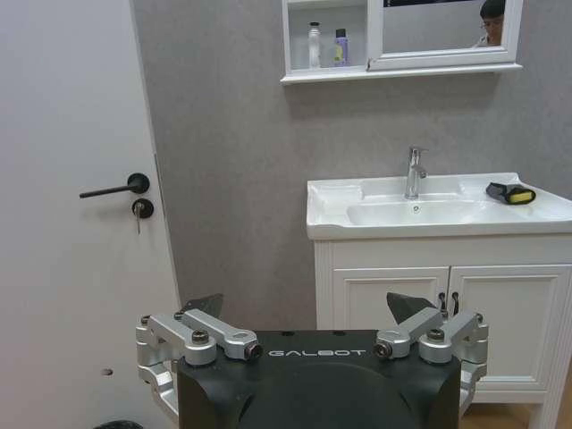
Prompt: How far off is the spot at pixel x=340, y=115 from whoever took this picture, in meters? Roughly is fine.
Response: 1.3

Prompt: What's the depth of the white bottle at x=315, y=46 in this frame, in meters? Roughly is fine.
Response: 1.2

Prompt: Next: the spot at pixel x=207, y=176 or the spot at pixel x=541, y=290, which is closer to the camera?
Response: spot at pixel x=541, y=290

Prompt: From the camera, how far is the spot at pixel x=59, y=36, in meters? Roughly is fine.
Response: 0.8

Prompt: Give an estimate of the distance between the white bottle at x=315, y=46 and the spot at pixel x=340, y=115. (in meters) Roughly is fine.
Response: 0.3

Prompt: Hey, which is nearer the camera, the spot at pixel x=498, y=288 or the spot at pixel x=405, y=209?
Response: spot at pixel x=498, y=288

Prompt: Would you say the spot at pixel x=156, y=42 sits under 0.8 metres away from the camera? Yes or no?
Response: no

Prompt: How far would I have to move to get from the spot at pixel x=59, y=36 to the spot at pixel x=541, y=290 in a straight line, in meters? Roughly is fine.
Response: 1.4

